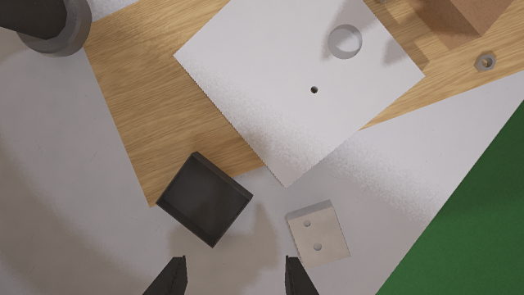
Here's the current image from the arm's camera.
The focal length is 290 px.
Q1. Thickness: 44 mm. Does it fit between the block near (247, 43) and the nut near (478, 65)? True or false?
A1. True

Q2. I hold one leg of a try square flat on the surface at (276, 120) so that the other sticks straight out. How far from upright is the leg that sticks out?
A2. 0°

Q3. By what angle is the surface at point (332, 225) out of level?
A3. 0°

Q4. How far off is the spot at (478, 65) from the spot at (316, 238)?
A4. 257 mm

